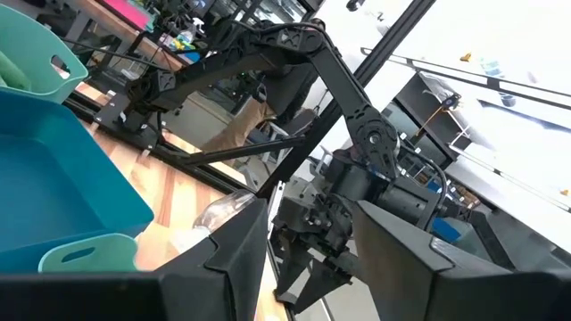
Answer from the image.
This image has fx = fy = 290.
Operator: Tell me which of pixel (77, 168) and pixel (229, 199) sits nearer to the lens.
Robot: Pixel (77, 168)
Operator: So how far is pixel (558, 177) from pixel (77, 168)? Use cm.
Robot: 524cm
Operator: Pixel (536, 116) or pixel (236, 91), which one's closer?
Robot: Pixel (236, 91)
Operator: So how far is pixel (508, 65) from pixel (502, 36)? Use cm.
Robot: 40cm
